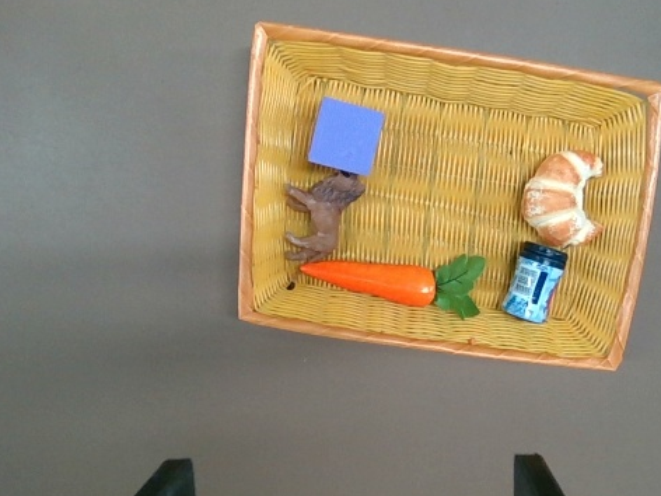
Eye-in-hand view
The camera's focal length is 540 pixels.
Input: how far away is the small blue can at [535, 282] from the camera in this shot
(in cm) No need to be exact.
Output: roughly 55 cm
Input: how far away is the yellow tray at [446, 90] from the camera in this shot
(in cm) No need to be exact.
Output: roughly 54 cm
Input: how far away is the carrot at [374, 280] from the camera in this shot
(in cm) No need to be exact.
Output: roughly 57 cm
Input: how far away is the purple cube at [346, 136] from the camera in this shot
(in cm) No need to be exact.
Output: roughly 50 cm
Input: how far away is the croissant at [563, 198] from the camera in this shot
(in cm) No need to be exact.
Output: roughly 54 cm
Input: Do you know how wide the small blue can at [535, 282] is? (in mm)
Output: roughly 45 mm
